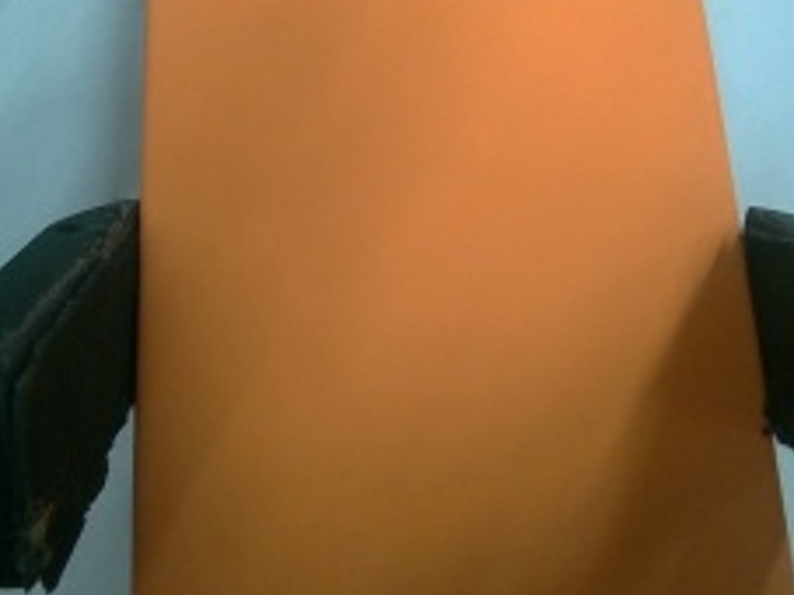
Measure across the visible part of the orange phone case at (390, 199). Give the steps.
Physical span ≈ 6.6 cm
Edges: (145, 199), (732, 199)
Apparent span = 732 − 145 = 587 px
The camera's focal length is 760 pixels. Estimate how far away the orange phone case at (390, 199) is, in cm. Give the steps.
Distance from the camera = focal length × physical span / apparent span = 760 × 6.6 / 587 = 8.5 cm
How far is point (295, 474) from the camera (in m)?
0.077
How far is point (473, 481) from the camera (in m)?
0.078
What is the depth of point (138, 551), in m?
0.075
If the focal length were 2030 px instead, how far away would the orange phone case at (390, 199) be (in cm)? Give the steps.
Distance from the camera = focal length × physical span / apparent span = 2030 × 6.6 / 587 = 22.8 cm
